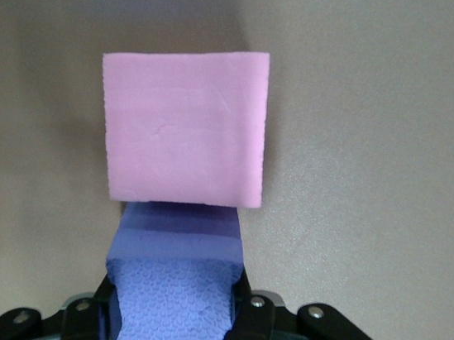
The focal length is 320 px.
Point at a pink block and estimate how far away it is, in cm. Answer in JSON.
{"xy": [185, 113], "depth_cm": 11.9}
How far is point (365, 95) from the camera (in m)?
0.17
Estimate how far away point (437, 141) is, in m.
0.17
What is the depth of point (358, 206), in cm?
18.0
